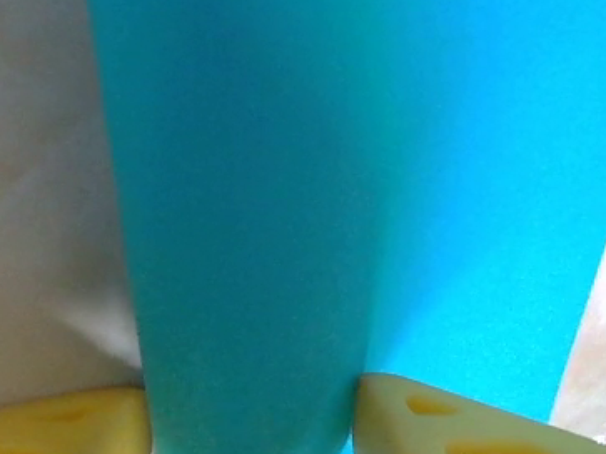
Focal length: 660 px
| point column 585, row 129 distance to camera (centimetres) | 10.4 |
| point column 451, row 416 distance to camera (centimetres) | 8.1 |
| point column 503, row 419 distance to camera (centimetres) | 8.1 |
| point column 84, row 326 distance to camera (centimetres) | 7.9 |
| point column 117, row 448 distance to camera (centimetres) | 8.1 |
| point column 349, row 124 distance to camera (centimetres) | 7.9 |
